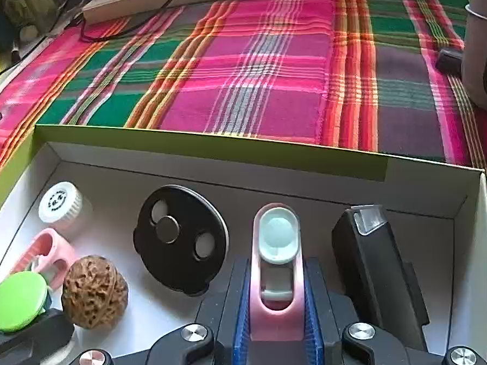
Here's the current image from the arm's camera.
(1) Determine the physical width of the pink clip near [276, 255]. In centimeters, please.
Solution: 1.8 cm
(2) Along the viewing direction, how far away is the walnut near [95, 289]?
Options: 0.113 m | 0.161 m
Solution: 0.113 m
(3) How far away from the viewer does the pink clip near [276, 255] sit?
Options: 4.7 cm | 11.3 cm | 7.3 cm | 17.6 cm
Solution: 11.3 cm
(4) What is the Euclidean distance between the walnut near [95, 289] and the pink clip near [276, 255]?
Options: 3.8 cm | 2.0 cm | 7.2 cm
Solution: 7.2 cm
